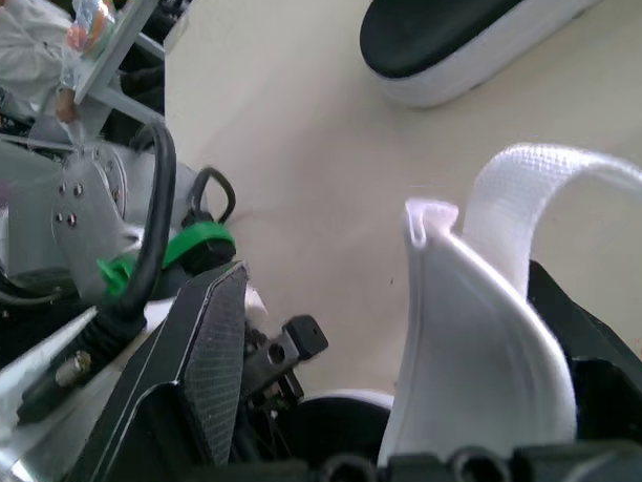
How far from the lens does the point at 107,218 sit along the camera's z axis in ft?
0.505

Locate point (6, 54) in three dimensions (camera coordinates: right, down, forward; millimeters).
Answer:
(-895, -533, 1156)

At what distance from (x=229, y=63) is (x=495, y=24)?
0.301 metres

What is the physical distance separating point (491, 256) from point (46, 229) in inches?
7.32

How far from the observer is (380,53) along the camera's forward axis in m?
0.201

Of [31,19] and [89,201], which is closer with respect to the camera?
[89,201]

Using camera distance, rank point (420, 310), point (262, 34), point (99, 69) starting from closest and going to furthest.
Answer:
point (420, 310), point (262, 34), point (99, 69)

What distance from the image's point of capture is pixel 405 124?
216 millimetres

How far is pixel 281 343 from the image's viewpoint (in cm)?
14.1

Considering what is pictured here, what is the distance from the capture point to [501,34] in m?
0.168

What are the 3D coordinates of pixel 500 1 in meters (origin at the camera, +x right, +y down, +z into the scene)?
(0.071, -0.094, 0.159)

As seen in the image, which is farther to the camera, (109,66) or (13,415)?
(109,66)

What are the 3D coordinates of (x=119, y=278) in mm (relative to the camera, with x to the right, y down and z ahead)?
(-72, 13, 146)

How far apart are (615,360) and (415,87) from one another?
160 millimetres

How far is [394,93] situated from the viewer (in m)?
0.204

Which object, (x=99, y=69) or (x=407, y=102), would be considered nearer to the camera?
(x=407, y=102)

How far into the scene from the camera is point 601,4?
6.29 inches

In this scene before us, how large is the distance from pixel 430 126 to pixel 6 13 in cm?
146.5

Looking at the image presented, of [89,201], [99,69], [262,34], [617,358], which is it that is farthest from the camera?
[99,69]

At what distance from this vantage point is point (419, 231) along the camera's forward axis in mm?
78

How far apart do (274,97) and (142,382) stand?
0.948ft

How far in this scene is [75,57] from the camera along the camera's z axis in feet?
3.749

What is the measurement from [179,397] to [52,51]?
147.7cm
